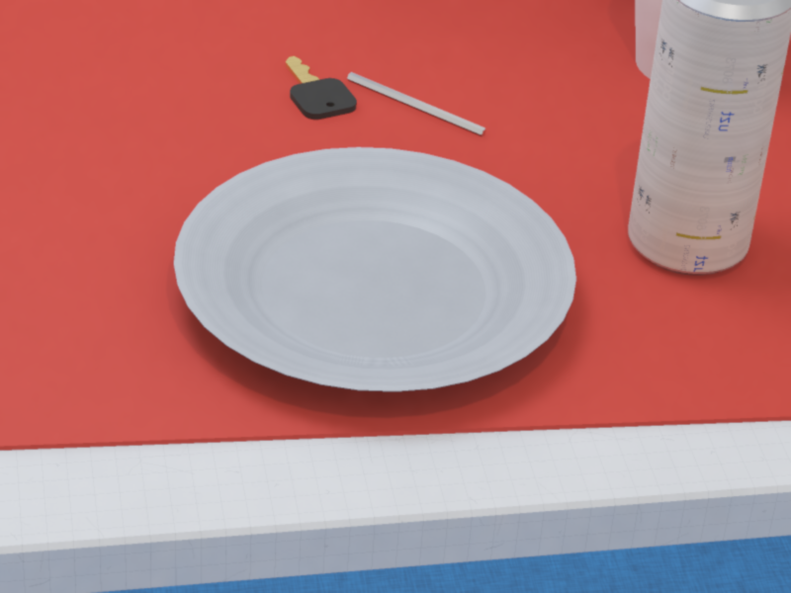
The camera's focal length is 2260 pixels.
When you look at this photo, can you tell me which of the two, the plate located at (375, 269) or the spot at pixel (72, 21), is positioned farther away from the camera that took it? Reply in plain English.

Measured from the camera, the farther of the plate located at (375, 269) and the spot at pixel (72, 21) is the spot at pixel (72, 21).

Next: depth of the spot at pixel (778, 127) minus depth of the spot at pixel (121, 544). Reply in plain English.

The offset in depth of the spot at pixel (778, 127) relative to the spot at pixel (121, 544) is 239 mm.

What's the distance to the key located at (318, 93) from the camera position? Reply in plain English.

From where the picture was taken, the key located at (318, 93) is about 1061 mm away.

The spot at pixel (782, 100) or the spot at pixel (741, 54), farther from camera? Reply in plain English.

Of the spot at pixel (782, 100) and the spot at pixel (741, 54), the one with the larger depth is the spot at pixel (782, 100).

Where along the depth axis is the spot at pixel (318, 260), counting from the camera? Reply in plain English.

The distance from the camera to the spot at pixel (318, 260) is 958 mm.

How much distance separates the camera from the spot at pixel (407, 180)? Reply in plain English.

Seen from the camera, the spot at pixel (407, 180) lies at a depth of 993 mm.

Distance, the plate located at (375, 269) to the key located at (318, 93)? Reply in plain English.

Between the plate located at (375, 269) and the key located at (318, 93), the distance is 138 mm.

